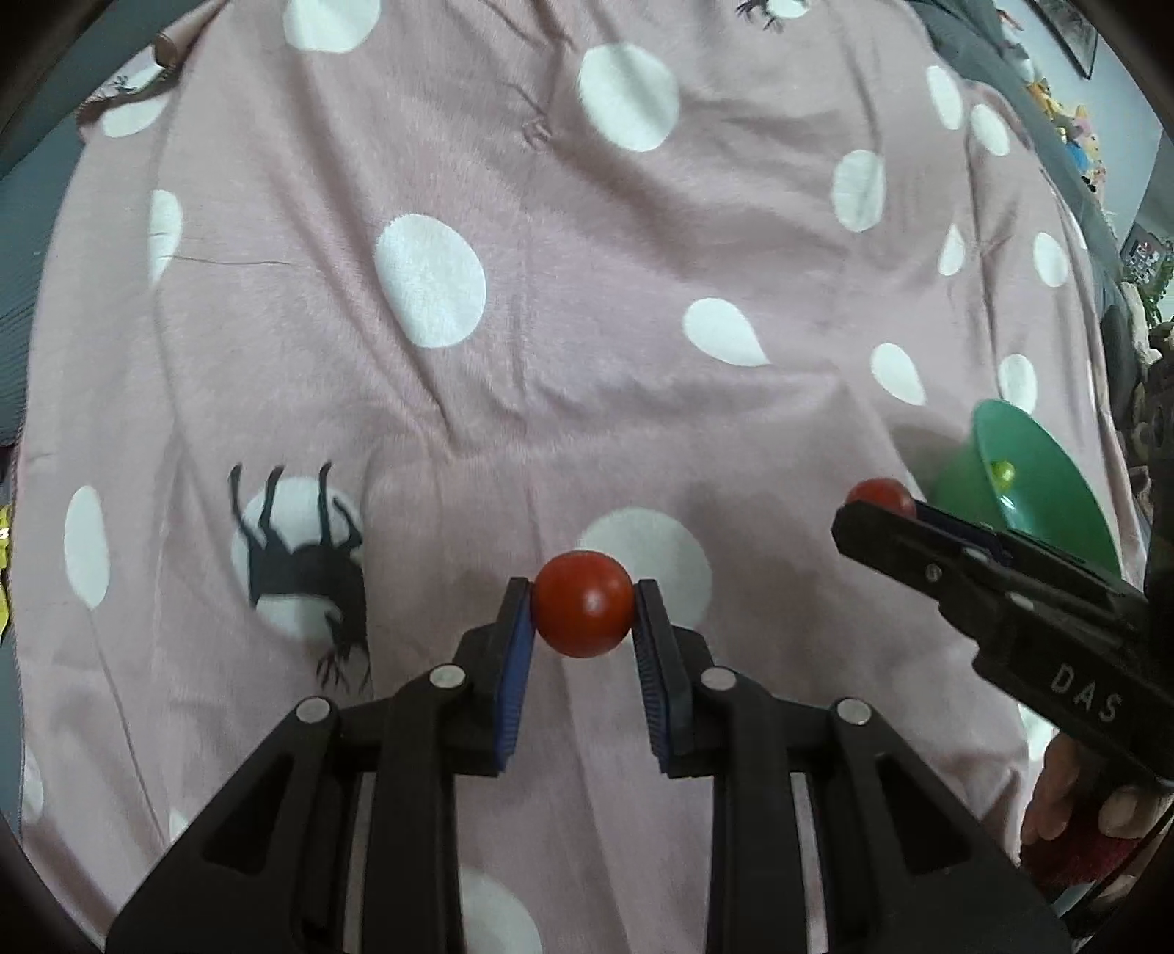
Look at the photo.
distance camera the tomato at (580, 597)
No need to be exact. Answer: approximately 0.10 m
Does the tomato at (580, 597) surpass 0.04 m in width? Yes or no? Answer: no
